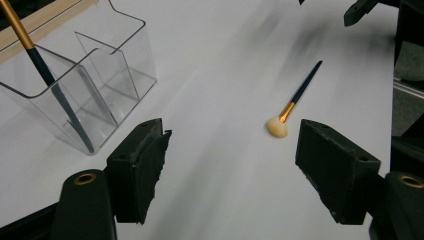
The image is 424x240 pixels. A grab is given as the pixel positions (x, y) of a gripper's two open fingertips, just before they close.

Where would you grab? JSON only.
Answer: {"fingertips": [[278, 101], [301, 112]]}

